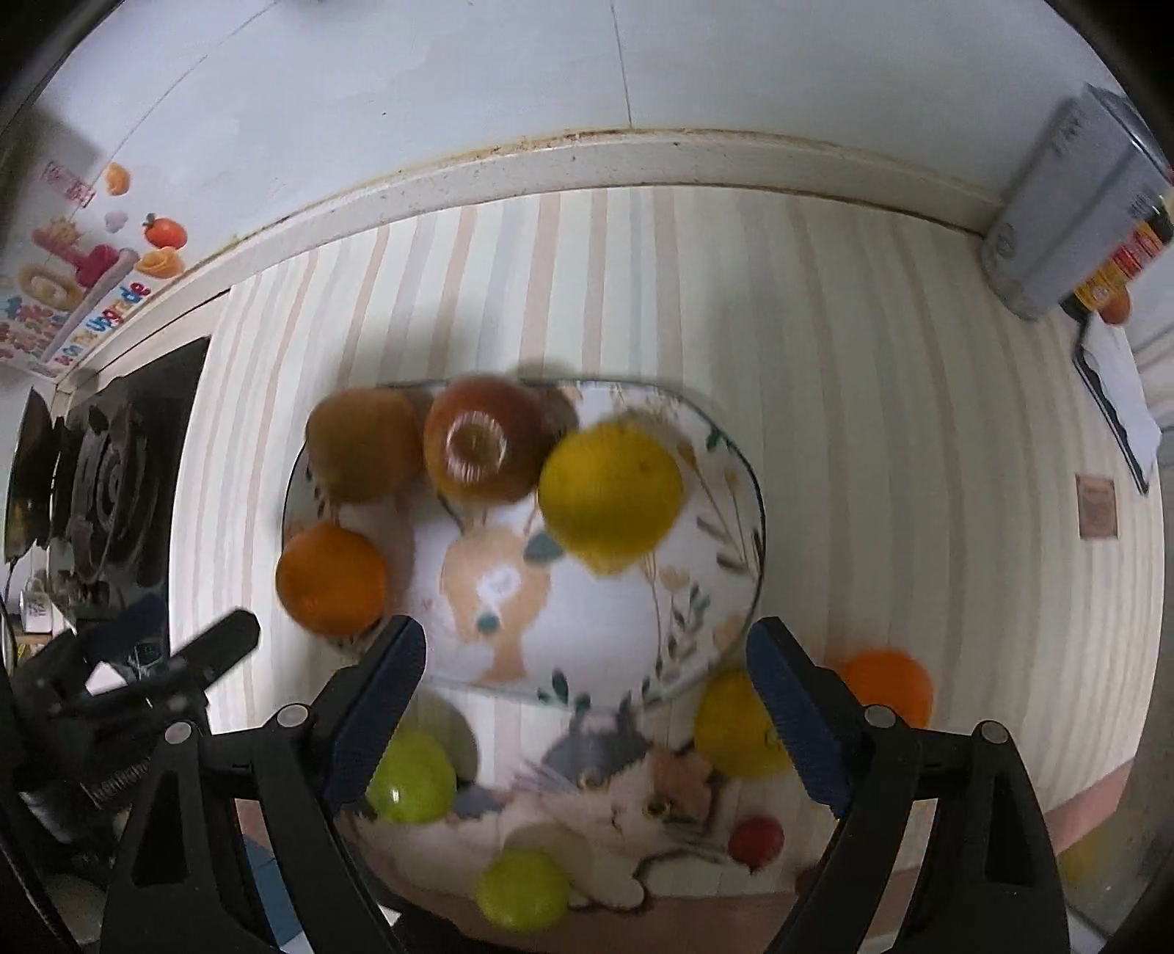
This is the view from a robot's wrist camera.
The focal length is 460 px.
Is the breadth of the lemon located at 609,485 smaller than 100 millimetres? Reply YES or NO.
YES.

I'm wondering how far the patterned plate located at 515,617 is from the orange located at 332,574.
98 millimetres.

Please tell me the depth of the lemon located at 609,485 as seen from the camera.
174 millimetres.

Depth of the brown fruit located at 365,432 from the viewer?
200 millimetres.

